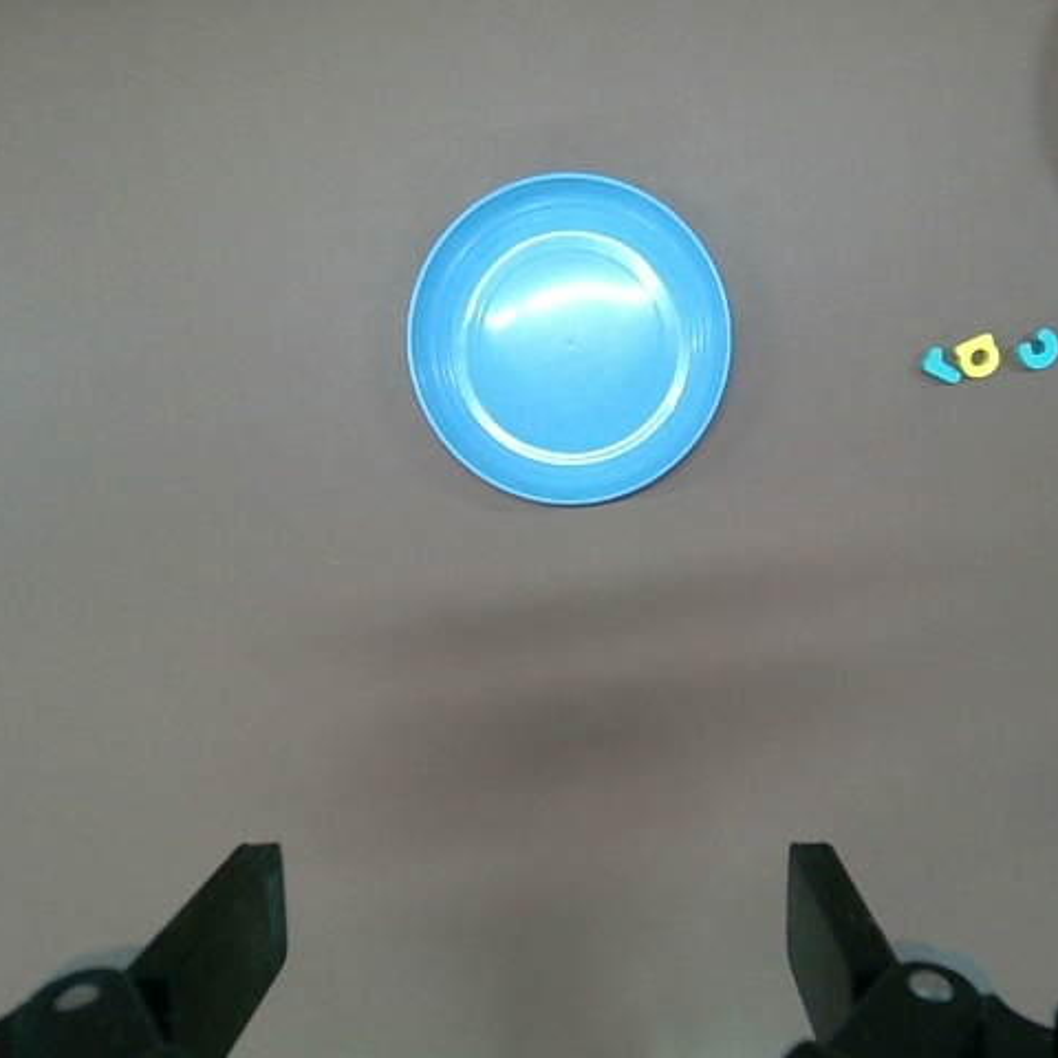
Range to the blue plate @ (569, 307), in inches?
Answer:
21.1 in
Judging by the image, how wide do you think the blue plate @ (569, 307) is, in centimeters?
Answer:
19.8 cm
